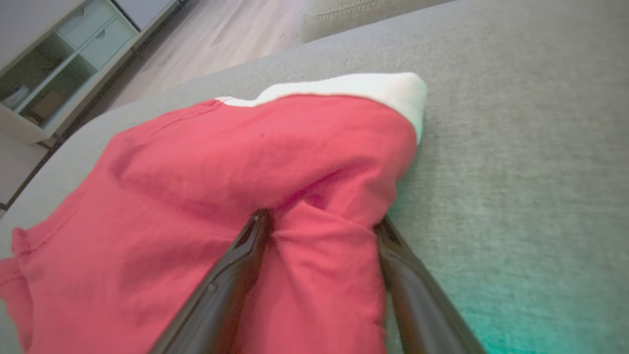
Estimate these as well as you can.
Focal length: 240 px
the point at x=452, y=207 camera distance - 8.6 centimetres.
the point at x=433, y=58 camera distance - 13.5 centimetres.
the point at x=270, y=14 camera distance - 133.3 centimetres.
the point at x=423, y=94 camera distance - 10.3 centimetres.
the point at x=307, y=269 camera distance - 7.9 centimetres.
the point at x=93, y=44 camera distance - 148.6 centimetres.
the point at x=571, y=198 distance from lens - 7.3 centimetres.
